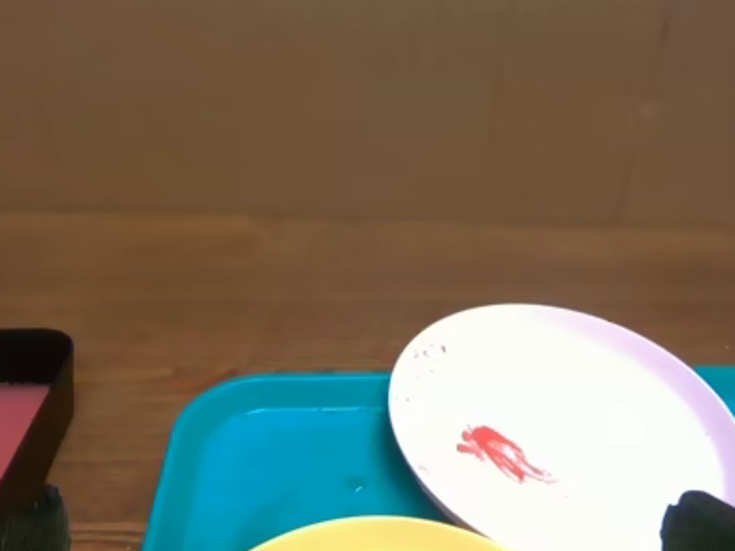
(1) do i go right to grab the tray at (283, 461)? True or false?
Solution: false
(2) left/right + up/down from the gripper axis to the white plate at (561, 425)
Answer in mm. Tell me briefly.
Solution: Move 110 mm to the right and 142 mm down.
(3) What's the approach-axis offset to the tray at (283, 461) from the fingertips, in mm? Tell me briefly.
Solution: Still 182 mm.
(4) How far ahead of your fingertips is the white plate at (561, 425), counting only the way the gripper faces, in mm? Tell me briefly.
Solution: 209 mm ahead.
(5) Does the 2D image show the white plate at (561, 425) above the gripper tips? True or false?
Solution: True.
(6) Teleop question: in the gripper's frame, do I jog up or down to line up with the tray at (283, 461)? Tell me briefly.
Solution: The gripper should go down.
